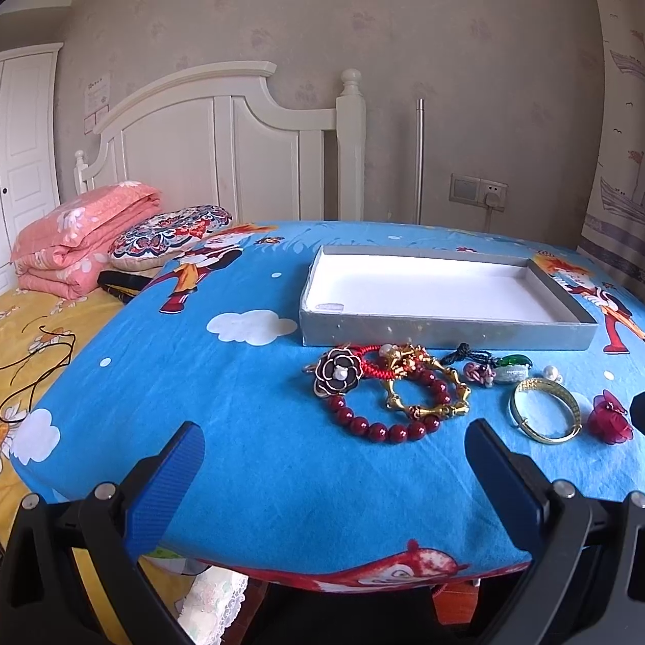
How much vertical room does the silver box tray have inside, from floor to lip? 29 millimetres
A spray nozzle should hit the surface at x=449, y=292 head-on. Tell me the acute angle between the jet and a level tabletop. 88°
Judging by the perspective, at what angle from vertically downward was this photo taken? 58°
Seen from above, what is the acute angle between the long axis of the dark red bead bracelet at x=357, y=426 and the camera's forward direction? 67°
